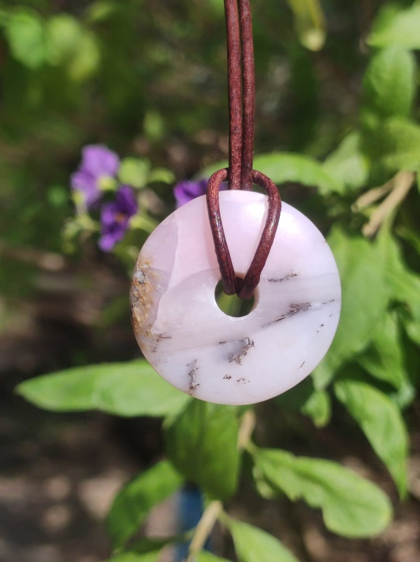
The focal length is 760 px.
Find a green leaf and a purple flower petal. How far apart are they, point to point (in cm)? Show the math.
Green leaf: pixel (105, 391), depth ≈ 20.2 cm
Purple flower petal: pixel (117, 218), depth ≈ 20.7 cm
Difference across the image ≈ 4.6 cm
Depth difference = 20.7 − 20.2 = 0.5 cm
Total distance = √(difference across the image² + depth difference²) = √(4.6² + 0.5²) = 4.6 cm
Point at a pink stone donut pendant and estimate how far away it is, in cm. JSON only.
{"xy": [220, 335], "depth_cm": 14.8}
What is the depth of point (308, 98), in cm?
24.9
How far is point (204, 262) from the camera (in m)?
0.147
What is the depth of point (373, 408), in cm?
19.5
